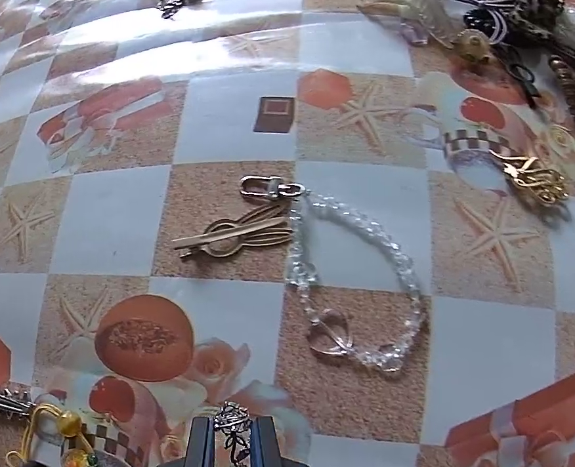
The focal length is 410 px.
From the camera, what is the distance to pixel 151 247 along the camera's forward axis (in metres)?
0.196

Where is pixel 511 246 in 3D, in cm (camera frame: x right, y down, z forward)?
(10.9, 0.0, 17.6)

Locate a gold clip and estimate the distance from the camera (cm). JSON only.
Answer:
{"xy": [234, 237], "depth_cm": 19.2}

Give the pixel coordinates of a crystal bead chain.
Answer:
(365,296)

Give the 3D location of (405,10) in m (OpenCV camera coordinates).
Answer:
(0.084, -0.157, 0.240)

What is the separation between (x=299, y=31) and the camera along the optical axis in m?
0.243

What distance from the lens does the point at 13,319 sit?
19.2cm

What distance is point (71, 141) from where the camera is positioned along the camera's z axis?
234mm

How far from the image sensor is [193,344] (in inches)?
6.86

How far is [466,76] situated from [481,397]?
0.179 m

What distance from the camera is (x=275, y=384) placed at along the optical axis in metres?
0.164

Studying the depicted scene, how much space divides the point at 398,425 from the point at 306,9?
25.8 centimetres

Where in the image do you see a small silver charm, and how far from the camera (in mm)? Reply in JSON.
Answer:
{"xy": [234, 423], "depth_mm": 120}

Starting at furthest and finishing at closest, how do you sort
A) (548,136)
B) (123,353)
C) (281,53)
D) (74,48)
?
(74,48)
(281,53)
(548,136)
(123,353)

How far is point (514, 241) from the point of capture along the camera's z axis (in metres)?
0.177

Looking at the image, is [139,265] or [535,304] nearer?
[535,304]

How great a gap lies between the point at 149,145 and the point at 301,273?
11.6 centimetres

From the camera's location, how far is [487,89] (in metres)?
0.212

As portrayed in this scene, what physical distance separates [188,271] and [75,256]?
0.227ft

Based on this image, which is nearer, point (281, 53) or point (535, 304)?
point (535, 304)
